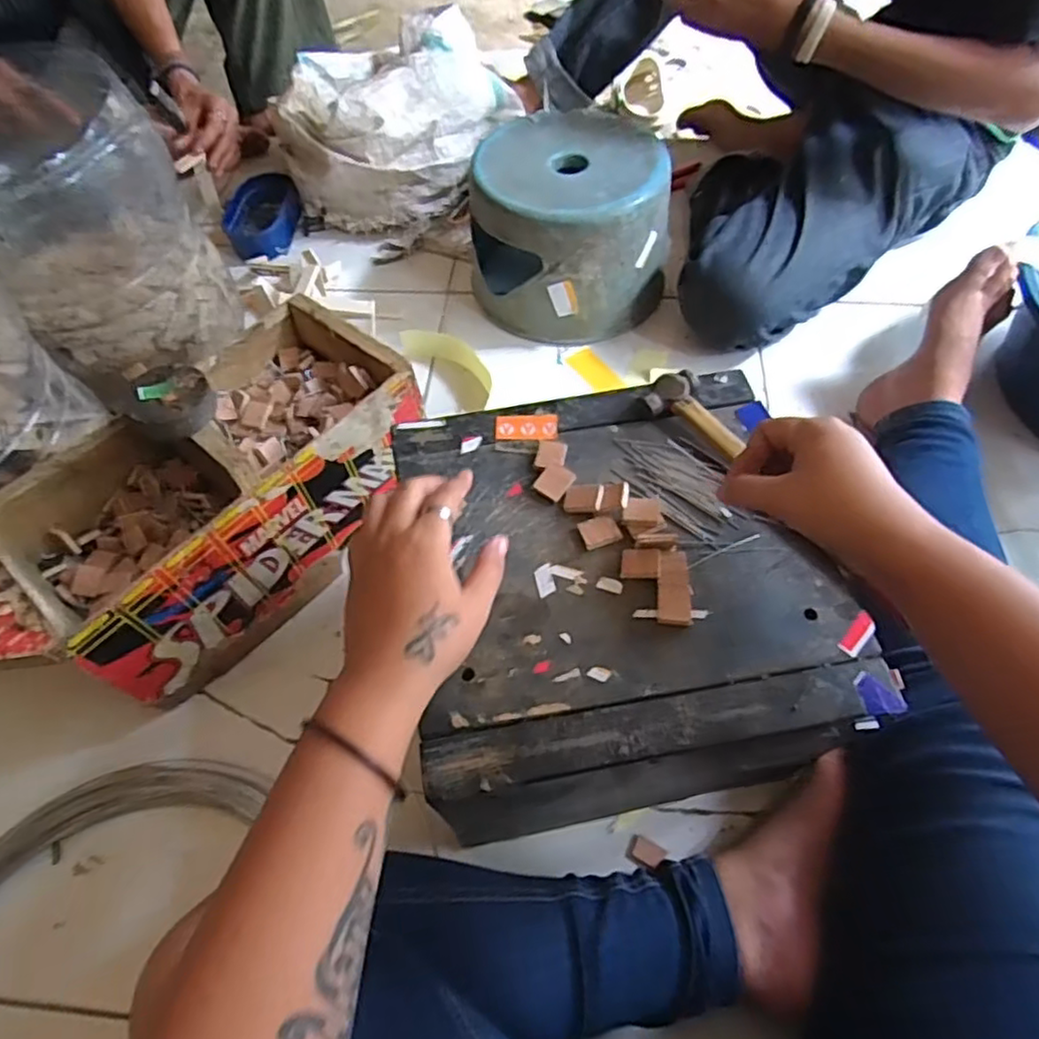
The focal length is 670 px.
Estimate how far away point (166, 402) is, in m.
0.50
